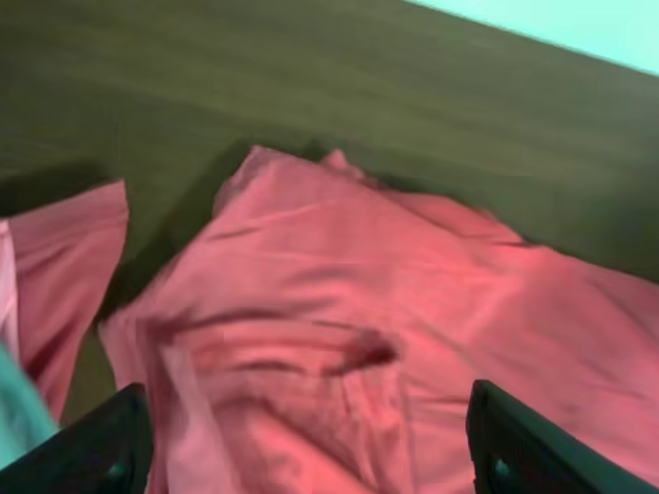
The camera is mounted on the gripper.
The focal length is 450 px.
Q1. Depth comparison between point [24, 228] and point [431, 224]: which is farther? Return JSON.
A1. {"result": "point [431, 224]"}

